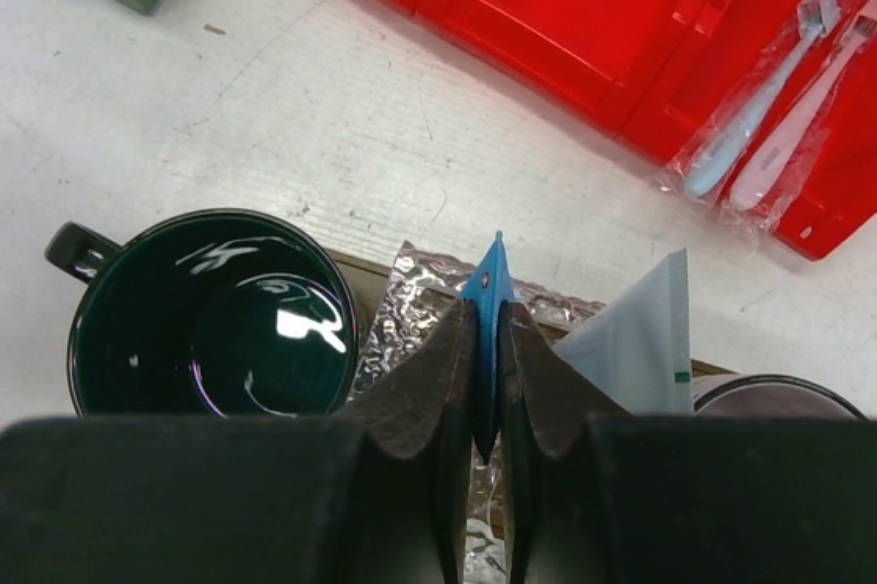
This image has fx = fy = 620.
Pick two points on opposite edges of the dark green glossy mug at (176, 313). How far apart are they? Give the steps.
Actual size ≈ 8.6 cm
Edges: (77, 313), (356, 313)
Apparent size = 356 − 77 = 279 px
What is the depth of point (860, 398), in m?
0.32
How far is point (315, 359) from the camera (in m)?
0.28
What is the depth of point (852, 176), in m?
0.30
